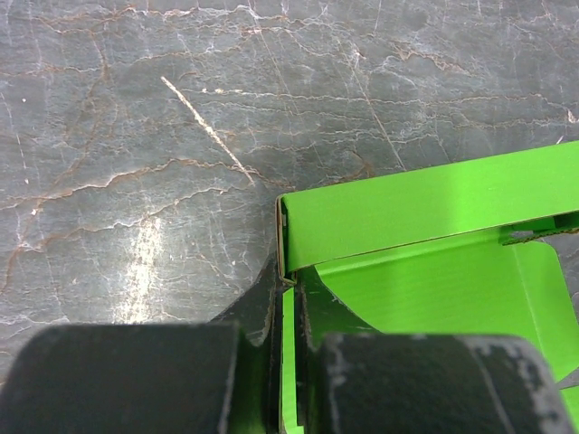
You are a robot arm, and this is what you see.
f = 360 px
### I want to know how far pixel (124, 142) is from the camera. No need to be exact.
approx. 7 inches

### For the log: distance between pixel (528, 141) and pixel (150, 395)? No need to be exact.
approx. 10 inches

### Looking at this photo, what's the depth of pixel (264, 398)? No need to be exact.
approx. 2 inches

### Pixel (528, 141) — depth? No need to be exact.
approx. 8 inches

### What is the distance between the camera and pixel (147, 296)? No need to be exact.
approx. 7 inches

